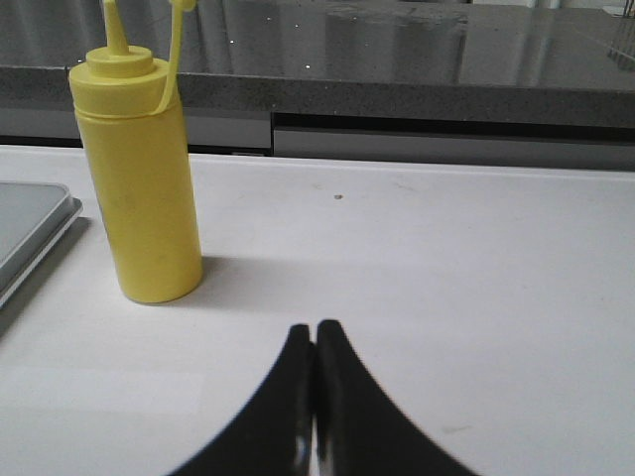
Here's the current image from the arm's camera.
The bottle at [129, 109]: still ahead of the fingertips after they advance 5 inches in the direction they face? yes
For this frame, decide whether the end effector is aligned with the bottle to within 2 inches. no
